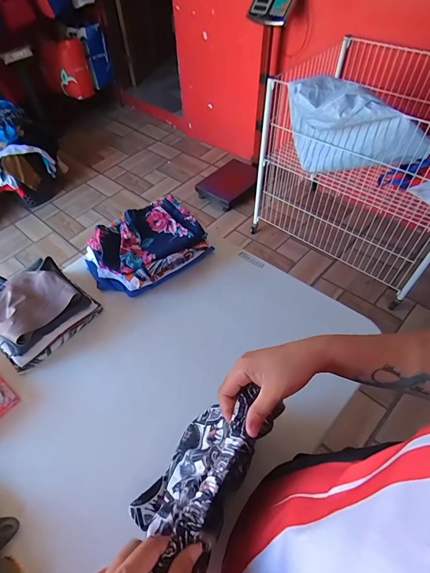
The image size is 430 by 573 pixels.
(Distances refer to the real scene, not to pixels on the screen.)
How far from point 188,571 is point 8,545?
409 millimetres

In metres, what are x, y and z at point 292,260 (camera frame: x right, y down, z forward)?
(0.440, -0.130, 1.930)

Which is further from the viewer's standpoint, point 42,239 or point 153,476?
point 42,239

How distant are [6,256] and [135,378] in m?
1.62

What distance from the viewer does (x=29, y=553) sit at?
474 millimetres

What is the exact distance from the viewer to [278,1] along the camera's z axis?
176.5 centimetres

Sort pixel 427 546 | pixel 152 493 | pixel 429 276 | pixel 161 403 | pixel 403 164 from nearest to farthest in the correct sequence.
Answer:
pixel 427 546, pixel 152 493, pixel 161 403, pixel 403 164, pixel 429 276

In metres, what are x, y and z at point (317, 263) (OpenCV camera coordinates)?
(0.550, -0.106, 1.838)

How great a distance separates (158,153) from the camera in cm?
263.8

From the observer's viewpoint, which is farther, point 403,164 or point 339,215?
point 339,215

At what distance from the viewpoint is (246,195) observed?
79.61 inches

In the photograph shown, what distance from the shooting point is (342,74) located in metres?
1.81

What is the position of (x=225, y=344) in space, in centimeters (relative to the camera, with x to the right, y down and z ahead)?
(2.3, 15.9, 84.0)

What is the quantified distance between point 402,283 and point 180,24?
2.04 metres

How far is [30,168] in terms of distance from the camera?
207.8 cm

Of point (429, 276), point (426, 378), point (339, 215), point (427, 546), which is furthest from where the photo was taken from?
point (339, 215)

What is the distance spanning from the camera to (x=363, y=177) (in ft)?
5.07

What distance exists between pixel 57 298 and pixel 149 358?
0.28m

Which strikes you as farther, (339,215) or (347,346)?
(339,215)

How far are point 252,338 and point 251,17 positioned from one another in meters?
1.78

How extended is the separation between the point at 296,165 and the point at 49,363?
1.46 metres

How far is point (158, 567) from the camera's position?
0.26 metres

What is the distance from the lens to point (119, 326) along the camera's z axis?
0.83 metres
